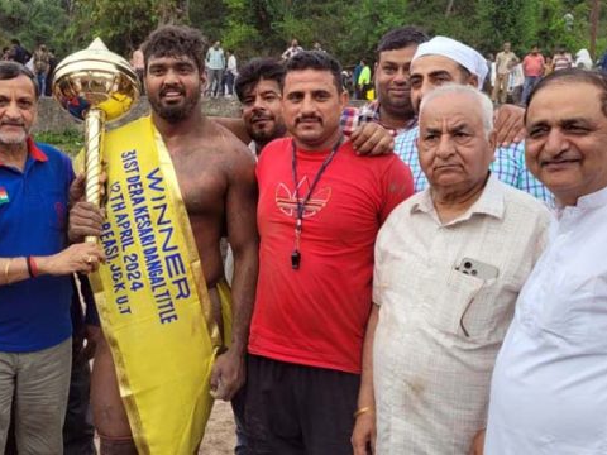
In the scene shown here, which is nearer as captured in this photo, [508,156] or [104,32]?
[508,156]

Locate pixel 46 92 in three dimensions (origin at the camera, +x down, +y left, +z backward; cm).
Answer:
(-349, 666, -2085)

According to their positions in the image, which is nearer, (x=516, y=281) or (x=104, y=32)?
(x=516, y=281)

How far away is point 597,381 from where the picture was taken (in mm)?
2156

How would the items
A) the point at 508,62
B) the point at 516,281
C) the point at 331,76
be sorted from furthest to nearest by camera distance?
the point at 508,62 → the point at 331,76 → the point at 516,281

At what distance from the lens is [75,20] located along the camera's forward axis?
130 ft

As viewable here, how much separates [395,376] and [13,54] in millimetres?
20552

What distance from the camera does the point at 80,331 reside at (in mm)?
3914

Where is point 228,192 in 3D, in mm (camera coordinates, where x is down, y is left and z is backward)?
(-149, 324, -3497)

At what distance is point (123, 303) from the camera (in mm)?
3550

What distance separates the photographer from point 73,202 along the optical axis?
134 inches

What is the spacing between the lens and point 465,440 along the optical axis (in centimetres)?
267

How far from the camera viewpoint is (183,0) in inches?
1364

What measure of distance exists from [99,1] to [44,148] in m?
31.9

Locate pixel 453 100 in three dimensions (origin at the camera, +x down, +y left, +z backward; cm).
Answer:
(-42, -50, -273)

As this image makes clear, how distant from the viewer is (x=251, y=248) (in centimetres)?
345

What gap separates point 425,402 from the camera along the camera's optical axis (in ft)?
8.82

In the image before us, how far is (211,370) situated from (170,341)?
0.73 ft

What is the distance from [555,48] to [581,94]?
3186 centimetres

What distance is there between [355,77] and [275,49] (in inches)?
408

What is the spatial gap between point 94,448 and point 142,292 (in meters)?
1.52

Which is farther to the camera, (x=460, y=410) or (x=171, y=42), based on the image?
(x=171, y=42)

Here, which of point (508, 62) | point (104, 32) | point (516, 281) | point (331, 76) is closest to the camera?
point (516, 281)
